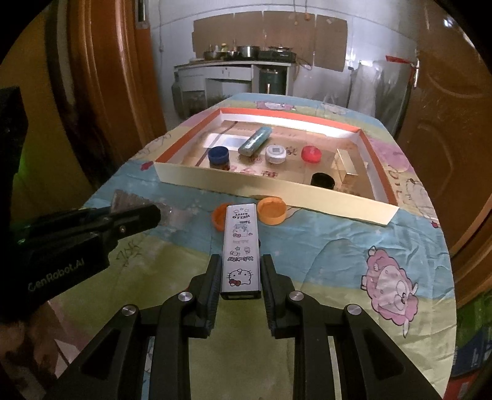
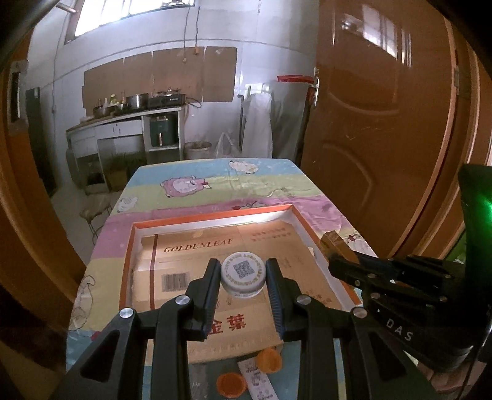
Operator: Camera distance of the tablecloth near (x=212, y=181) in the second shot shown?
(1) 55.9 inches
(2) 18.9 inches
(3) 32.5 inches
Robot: 2
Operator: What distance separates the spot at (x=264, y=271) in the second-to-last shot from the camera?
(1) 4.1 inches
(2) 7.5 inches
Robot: 1
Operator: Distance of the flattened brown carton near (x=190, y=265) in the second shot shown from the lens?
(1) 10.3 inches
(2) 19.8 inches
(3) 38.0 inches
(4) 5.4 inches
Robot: 1
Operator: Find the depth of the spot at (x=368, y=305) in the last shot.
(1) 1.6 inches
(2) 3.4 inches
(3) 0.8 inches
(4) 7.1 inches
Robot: 2
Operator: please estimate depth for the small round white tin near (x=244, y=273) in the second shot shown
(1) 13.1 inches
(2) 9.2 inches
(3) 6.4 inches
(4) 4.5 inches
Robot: 4
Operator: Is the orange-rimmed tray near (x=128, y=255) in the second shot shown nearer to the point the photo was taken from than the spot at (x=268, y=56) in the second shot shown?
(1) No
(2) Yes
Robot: 2
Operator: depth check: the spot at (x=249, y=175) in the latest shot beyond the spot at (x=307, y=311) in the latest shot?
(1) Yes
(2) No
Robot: 1
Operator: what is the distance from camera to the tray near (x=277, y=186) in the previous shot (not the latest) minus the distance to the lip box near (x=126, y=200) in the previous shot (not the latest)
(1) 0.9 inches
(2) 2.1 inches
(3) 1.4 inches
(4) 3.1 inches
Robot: 2
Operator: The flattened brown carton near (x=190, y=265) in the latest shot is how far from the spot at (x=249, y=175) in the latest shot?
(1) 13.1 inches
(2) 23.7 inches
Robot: 1
